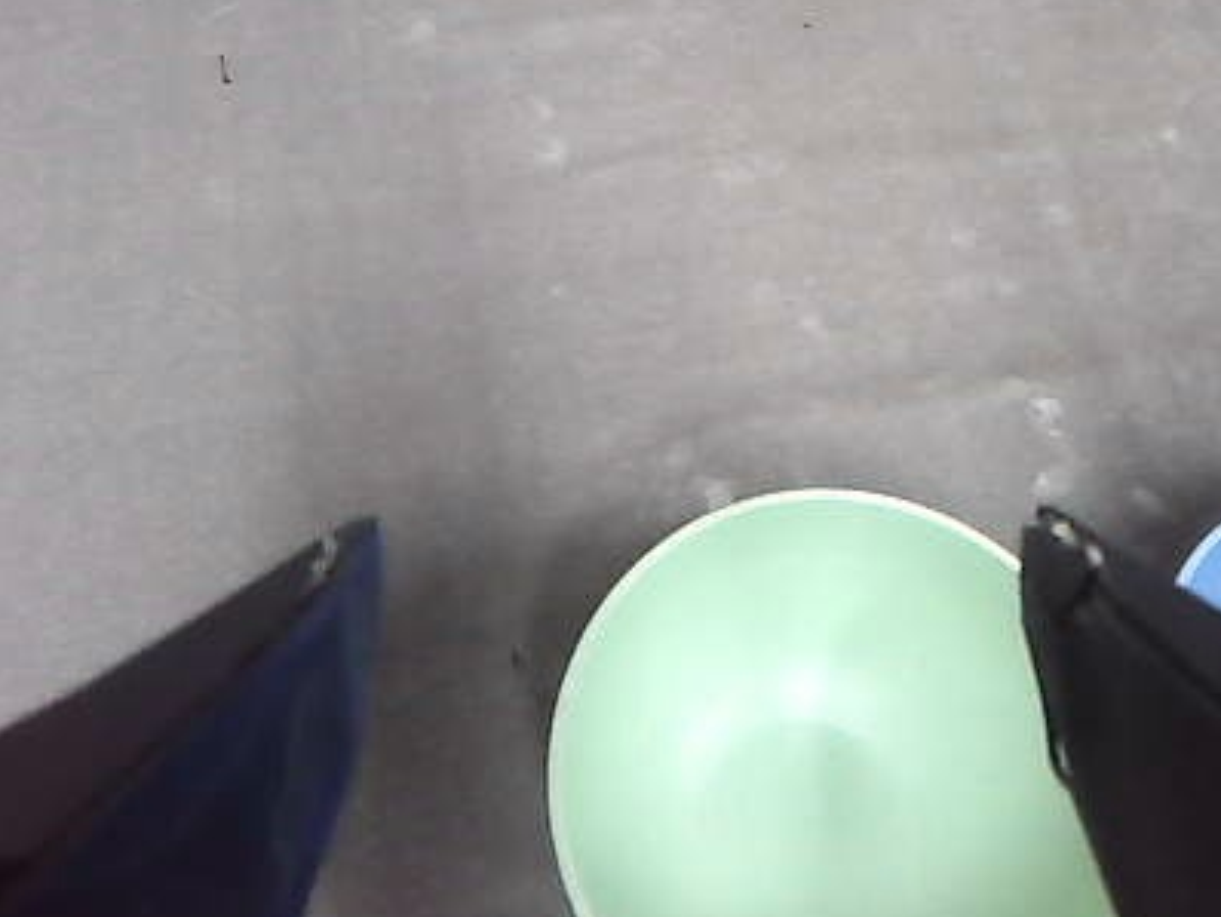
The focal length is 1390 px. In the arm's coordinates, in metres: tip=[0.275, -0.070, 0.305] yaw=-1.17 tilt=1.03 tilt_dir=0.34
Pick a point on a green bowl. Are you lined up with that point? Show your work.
Green bowl: pixel (820, 771)
Spot straight below the gripper: below the image
Error right in the image ≈ 0.063 m
Error up in the image ≈ 0.079 m
Image right, in the arm's axes = (cos(yaw), sin(yaw)) = (cos(-1.17), sin(-1.17)) = (0.390, -0.921)
Image up, in the arm's axes = (-sin(yaw), cos(yaw)) = (0.921, 0.390)
Move = error right × image right + error up × image up = 0.063 × (0.390, -0.921) + 0.079 × (0.921, 0.390) = (0.097, -0.027) m
New position = tip + move = (0.275, -0.070) + (0.097, -0.027) = (0.372, -0.097) m
Distance to move = √(0.097² + (-0.027)²) = 0.101 m
Lined up (within 0.02 m)? 0.101 ≥ 0.02, so no
